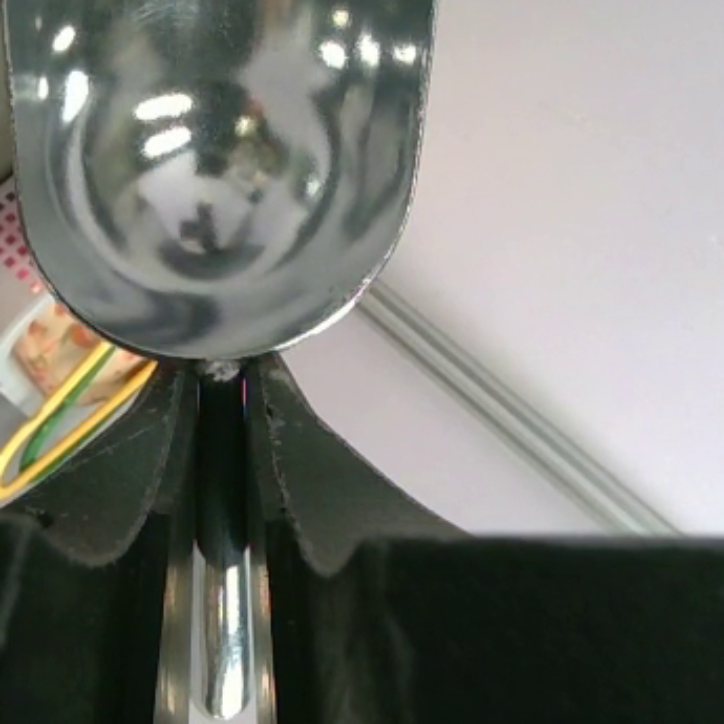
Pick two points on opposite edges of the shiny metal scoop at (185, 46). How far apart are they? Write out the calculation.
Physical span ≈ 5.9 cm
Endpoints: (7, 46), (429, 46)
Span in the image = 429 - 7 = 422 px
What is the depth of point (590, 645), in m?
0.03
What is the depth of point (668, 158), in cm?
56.8
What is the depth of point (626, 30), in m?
0.54
